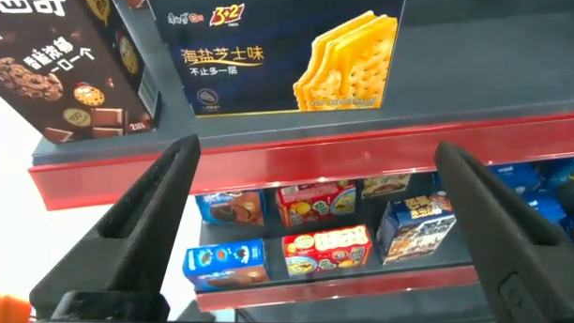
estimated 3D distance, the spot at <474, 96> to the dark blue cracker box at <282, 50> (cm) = 17
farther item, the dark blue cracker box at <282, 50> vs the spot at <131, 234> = dark blue cracker box at <282, 50>
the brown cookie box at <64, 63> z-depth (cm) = 19
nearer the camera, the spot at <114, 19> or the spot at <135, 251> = spot at <135, 251>
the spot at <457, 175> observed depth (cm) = 11
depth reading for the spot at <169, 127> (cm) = 25
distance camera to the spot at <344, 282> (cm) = 56
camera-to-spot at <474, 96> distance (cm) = 25
